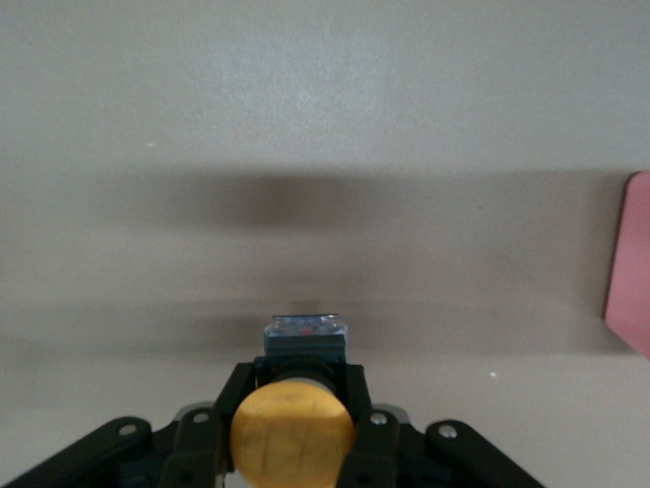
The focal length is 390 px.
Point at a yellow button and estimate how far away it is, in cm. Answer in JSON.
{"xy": [291, 432], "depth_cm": 11.3}
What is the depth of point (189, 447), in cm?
10.3
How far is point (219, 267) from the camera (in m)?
0.215
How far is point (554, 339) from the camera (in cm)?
23.7
